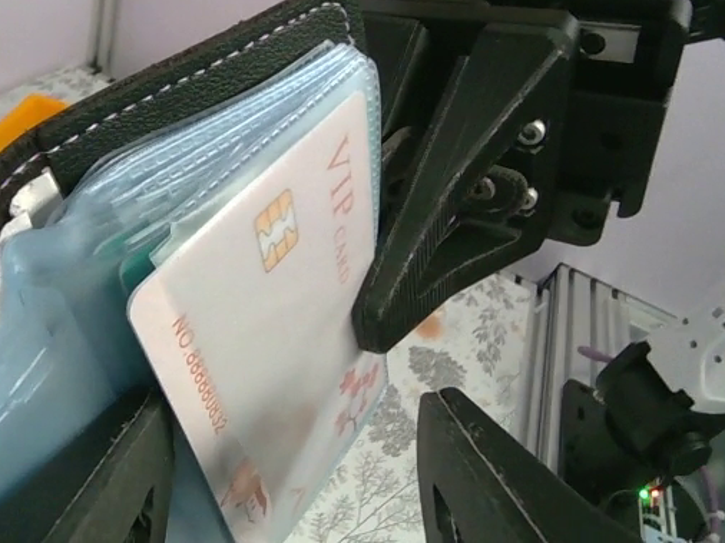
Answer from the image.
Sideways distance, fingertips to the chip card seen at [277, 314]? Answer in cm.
Close to 0.3cm to the left.

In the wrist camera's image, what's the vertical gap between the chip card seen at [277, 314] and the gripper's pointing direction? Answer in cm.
A correction of 1.2cm up.

